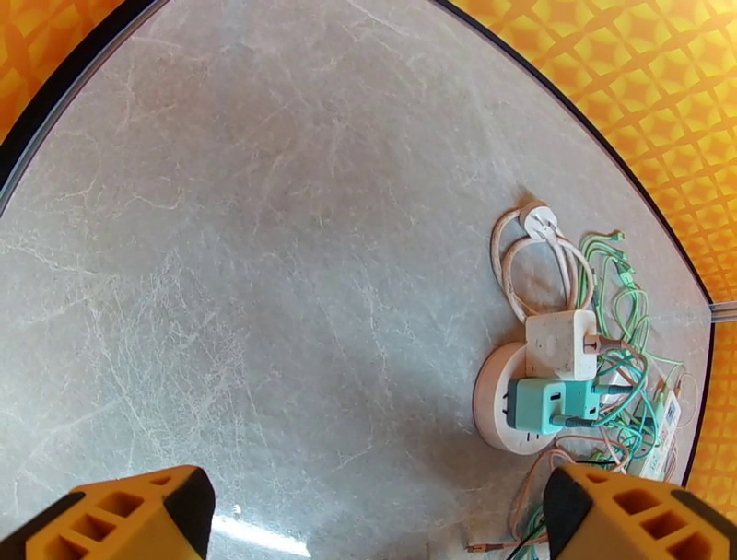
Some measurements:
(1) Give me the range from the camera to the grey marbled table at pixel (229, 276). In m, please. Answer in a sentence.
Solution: Looking through the camera, the grey marbled table at pixel (229, 276) is about 0.248 metres away.
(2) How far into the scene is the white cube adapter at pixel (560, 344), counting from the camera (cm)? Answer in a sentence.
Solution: In camera coordinates, the white cube adapter at pixel (560, 344) has a depth of 26.8 centimetres.
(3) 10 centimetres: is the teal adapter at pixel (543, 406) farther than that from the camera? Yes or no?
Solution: yes
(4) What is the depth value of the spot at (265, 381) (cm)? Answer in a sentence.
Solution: The spot at (265, 381) lies at roughly 25.0 centimetres from the camera.
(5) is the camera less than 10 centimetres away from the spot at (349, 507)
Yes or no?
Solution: no
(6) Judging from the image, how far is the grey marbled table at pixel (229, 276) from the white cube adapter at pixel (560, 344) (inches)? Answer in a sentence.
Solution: From the grey marbled table at pixel (229, 276) to the white cube adapter at pixel (560, 344) it is 9.6 inches.
